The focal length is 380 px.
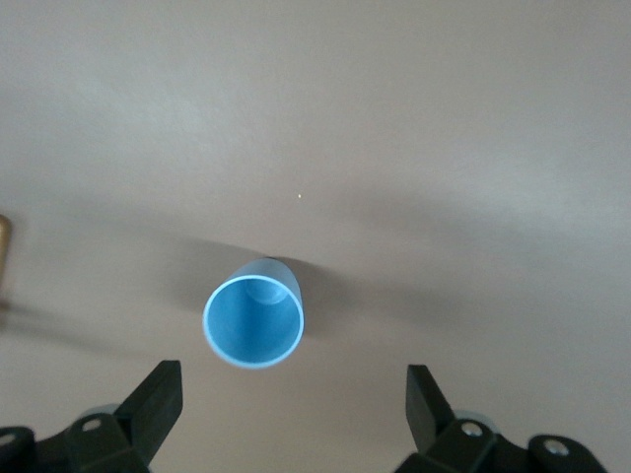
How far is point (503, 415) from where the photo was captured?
441 millimetres

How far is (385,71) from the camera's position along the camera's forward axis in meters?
0.36

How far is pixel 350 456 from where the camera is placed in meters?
0.45

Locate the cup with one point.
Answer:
(253,322)

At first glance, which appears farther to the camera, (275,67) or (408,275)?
(408,275)

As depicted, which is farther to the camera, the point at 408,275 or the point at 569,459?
the point at 408,275

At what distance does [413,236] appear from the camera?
0.40m

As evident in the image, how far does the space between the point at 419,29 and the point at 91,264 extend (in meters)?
0.40

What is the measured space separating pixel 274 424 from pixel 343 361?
111 mm

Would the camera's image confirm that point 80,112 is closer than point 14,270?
Yes

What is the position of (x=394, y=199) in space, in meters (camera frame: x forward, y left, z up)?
(0.390, -0.078, 0.042)

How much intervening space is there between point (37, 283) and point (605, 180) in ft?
1.97

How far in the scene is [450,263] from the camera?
404 mm

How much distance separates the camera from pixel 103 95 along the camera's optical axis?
364 mm

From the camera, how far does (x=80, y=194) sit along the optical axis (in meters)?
0.38

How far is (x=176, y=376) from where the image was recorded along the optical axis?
148 millimetres

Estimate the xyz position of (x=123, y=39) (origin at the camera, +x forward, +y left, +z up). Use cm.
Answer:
(35.5, 18.3, 18.8)
